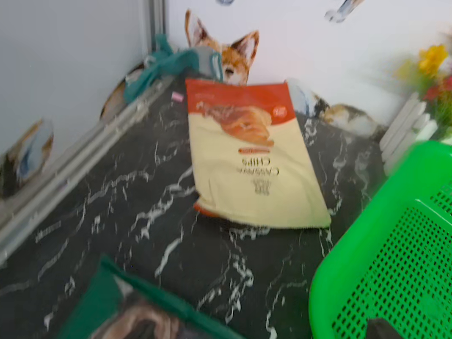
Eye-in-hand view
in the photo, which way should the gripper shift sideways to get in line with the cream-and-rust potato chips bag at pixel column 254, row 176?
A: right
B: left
B

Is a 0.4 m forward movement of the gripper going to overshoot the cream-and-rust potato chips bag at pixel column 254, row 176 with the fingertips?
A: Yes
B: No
A

